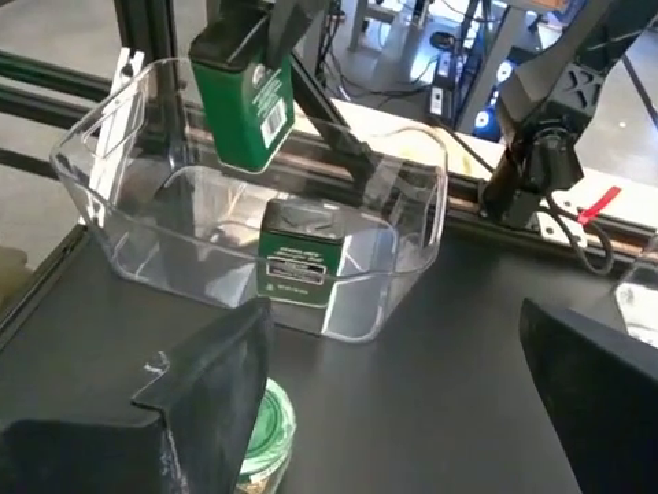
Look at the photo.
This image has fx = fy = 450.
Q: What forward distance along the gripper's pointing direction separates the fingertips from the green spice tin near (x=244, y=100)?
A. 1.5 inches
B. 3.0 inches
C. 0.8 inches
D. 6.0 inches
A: D
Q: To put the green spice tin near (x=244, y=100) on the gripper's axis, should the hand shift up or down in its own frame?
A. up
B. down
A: A
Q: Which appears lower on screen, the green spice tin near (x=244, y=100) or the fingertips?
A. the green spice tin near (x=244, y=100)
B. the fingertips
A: B
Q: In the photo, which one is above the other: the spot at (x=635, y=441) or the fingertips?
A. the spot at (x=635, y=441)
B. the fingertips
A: B
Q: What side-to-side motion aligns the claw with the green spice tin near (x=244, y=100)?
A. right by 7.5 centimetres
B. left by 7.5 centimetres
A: B
